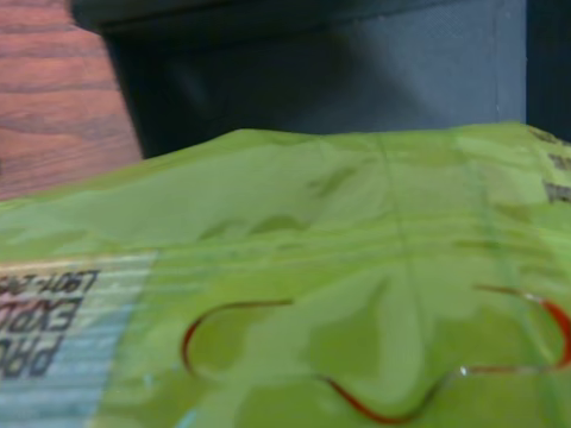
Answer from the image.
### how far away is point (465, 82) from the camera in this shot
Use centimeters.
Maybe 20.3 centimeters.

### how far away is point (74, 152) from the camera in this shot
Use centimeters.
Maybe 18.9 centimeters.

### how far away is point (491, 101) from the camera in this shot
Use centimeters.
Maybe 20.8 centimeters.

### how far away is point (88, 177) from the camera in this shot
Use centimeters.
Maybe 19.4 centimeters.

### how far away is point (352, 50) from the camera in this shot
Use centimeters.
Maybe 19.1 centimeters.

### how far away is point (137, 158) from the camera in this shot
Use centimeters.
Maybe 19.4 centimeters.

